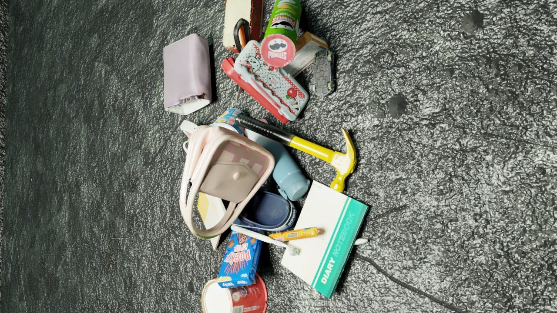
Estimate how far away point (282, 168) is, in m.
0.907
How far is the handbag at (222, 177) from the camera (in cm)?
85.0
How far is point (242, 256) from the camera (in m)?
0.930
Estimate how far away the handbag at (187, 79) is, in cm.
115.8
